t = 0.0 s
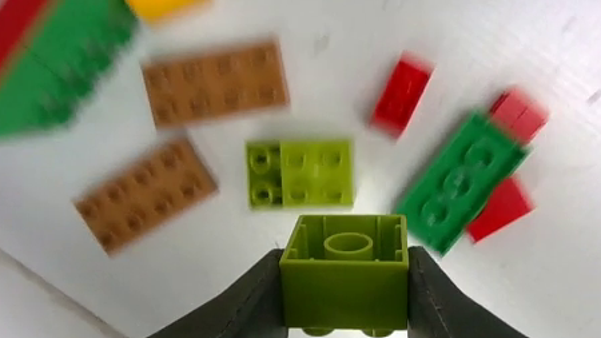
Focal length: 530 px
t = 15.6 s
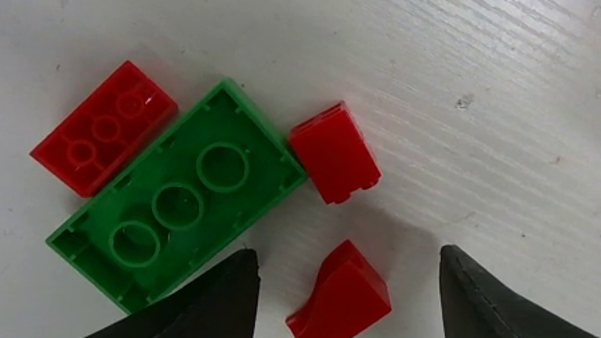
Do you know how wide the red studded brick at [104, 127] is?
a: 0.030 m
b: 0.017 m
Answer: b: 0.017 m
